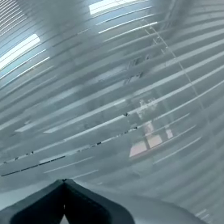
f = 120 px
Find the distance between point column 92, row 126 and the camera.
1) 0.175 m
2) 0.530 m
3) 0.304 m
1
Depth to the blinds near column 127, row 78, please.
1) 0.192 m
2) 0.368 m
1
For the log: distance between the blinds near column 127, row 78 and point column 92, row 126?
1) 0.398 m
2) 0.189 m
3) 0.090 m
4) 0.043 m
3
Find the distance between point column 128, row 134 and the camera.
1) 0.177 m
2) 0.102 m
1
What is the distance between the camera and point column 55, row 132?
1) 0.057 m
2) 0.288 m
3) 0.168 m
4) 0.098 m
3
Distance of point column 66, row 171 from the lens?
1) 0.281 m
2) 0.159 m
2
what is distance of point column 138, row 192 to the camera
1) 0.075 m
2) 0.162 m
2
